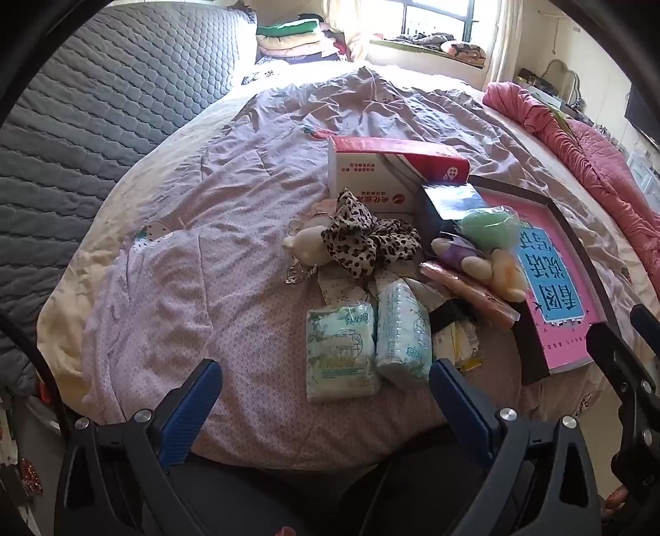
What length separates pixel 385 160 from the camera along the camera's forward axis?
25.6cm

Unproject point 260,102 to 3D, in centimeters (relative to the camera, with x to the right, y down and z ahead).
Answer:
(-16.8, -46.9, 49.4)

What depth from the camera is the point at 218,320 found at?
0.214 m

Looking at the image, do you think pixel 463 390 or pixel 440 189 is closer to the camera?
pixel 463 390

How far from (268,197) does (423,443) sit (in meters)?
0.333

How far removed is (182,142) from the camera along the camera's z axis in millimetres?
452

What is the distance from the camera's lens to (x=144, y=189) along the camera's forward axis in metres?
0.339

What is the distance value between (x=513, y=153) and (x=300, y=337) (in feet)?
2.300

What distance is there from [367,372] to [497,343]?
0.480 ft

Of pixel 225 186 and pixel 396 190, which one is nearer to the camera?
pixel 396 190

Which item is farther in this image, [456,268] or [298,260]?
[298,260]

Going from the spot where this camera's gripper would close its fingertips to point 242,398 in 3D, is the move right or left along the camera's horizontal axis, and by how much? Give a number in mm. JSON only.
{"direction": "left", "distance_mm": 69}

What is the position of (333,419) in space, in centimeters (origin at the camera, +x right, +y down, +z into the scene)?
(0.5, 10.4, 18.4)

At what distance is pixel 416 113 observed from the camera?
0.557 meters

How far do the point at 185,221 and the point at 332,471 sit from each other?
340mm

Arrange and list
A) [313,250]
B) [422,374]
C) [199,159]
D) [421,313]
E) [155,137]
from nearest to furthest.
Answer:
[422,374], [421,313], [313,250], [199,159], [155,137]

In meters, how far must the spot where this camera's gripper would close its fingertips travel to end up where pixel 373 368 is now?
0.062

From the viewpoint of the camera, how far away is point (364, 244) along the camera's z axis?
214 mm

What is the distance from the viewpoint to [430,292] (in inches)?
8.41

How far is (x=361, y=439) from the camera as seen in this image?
0.182m

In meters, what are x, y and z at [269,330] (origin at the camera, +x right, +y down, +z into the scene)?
(-0.050, 0.037, 0.215)

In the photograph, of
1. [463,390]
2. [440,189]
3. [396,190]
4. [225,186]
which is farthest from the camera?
[225,186]

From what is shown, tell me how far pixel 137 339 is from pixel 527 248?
1.624 ft

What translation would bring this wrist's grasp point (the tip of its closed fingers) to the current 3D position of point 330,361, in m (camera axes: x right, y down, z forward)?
(0.003, 0.019, 0.050)

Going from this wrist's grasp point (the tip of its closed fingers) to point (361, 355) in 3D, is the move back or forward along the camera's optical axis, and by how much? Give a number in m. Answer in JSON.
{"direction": "forward", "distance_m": 0.047}

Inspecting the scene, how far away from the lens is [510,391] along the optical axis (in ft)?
0.613

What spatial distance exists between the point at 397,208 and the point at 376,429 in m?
0.257
